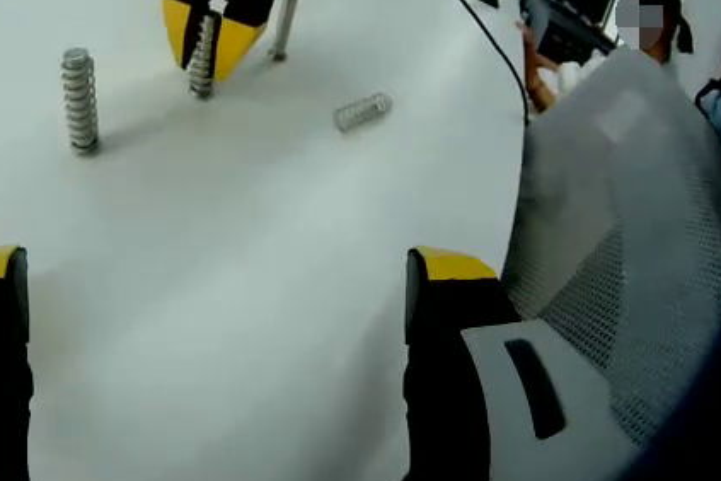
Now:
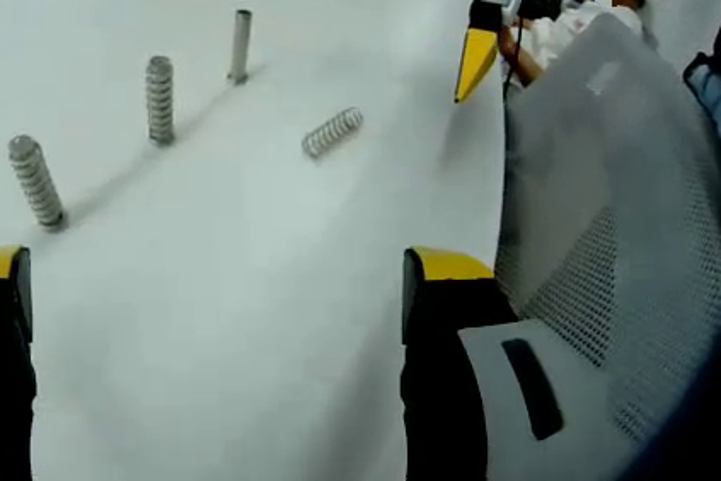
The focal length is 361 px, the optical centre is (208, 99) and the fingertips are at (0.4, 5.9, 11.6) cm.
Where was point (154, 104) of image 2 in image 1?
[200, 55]
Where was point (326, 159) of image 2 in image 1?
[354, 136]
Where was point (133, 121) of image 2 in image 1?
[174, 74]
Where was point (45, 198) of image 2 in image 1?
[85, 117]
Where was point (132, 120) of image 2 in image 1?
[172, 73]
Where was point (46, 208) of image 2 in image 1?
[84, 130]
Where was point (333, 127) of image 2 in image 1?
[363, 107]
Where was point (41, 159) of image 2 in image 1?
[91, 75]
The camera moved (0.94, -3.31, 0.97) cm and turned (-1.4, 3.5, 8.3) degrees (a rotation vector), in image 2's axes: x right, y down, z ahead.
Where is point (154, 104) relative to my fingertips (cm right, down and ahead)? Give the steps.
Same point in image 1: (200, 55)
Lens distortion: small
Without the rotation = (200, 55) rotated by (1.4, -3.5, -8.3) degrees = (171, 49)
Shift in y = 49 - 104 = -55 px
Pixels from centre = 49 - 99 = -50 px
Depth = (focal length * move down - pixels from centre * move ahead) / shift = (361 * (-3.31) - (-50) * 0.97) / (-55) = (-1194.91 - (-48.5)) / (-55) = -1146.41 / (-55) = 20.8 cm
Right of the camera = (x - centre x) * depth / focal length = (154 - 208) * 20.8 / 361 = -3.1 cm
Down from the camera = (y - centre y) * depth / focal length = (104 - 99) * 20.8 / 361 = 0.3 cm
Offset = (right, down, depth) - fingertips = (-3.1, 0.3, 20.8) - (0.4, 5.9, 11.6) = (-3.5, -5.6, 9.2) cm
Is that point where the fingertips would close? no
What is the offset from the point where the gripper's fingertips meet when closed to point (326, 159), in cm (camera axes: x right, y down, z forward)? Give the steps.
Same point in image 1: (354, 136)
Lens distortion: small
Without the rotation = (354, 136) rotated by (1.4, -3.5, -8.3) degrees = (332, 107)
Shift in y = 107 - 159 = -52 px
Pixels from centre = 107 - 99 = 8 px
Depth = (focal length * move down - pixels from centre * move ahead) / shift = (361 * (-3.31) - 8 * 0.97) / (-52) = (-1194.91 - 7.76) / (-52) = -1202.67 / (-52) = 23.1 cm
Right of the camera: about 7.9 cm
Down from the camera: about 4.0 cm
Offset = (right, down, depth) - fingertips = (7.9, 4.0, 23.1) - (0.4, 5.9, 11.6) = (7.5, -1.9, 11.5) cm
Is that point where the fingertips would close? no
